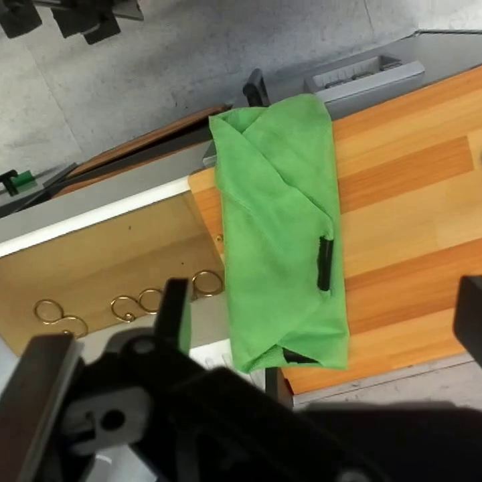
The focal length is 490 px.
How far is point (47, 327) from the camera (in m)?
0.614
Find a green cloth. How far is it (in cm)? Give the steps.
Position in the image: (276, 178)
Edges: (224, 241), (340, 230)
Apparent size = √((340 - 224)² + (241 - 230)²) = 117 px
Real size ≈ 9.9 cm
Distance = focal length × real size / apparent size = 490 × 9.9 / 117 = 41.5 cm
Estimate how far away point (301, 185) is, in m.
0.393
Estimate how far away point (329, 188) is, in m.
0.390
